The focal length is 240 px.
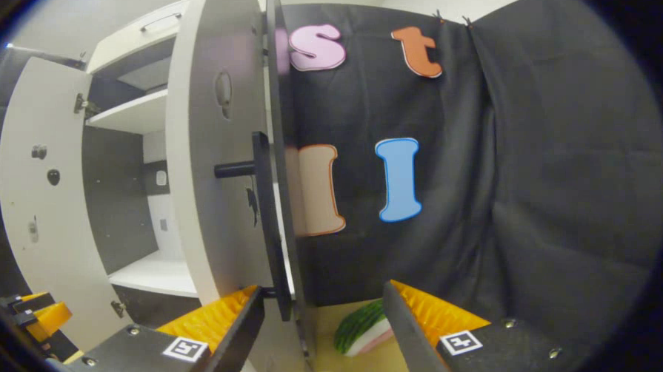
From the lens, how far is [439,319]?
8.9 cm

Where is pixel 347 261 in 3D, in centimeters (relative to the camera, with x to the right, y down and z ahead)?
(5.0, 25.2, 66.5)

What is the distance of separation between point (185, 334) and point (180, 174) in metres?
0.089

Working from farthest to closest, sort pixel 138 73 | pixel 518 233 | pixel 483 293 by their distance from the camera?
pixel 483 293
pixel 518 233
pixel 138 73

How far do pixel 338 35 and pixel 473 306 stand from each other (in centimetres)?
123.1

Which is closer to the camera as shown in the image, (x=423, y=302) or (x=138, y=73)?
(x=423, y=302)

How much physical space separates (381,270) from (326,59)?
758mm

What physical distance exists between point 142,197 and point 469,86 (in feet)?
3.759

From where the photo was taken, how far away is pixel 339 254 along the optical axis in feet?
2.170

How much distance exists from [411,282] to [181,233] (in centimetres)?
73.9

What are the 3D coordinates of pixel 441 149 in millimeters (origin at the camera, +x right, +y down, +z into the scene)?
(344, -129, 677)

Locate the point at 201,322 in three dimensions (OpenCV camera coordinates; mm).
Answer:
(-63, 76, 85)

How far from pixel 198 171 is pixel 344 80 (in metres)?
0.655

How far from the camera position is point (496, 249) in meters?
0.657

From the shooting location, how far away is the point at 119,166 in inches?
17.61

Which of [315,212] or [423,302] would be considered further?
[315,212]

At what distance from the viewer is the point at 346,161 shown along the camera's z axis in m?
0.654

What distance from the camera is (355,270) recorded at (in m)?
0.667

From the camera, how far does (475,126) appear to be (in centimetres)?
65.8

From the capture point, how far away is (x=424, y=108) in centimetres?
67.1

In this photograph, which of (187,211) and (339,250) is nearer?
(187,211)

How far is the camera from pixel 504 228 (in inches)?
24.77

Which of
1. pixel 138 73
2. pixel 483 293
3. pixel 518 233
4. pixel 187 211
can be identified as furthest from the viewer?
pixel 483 293
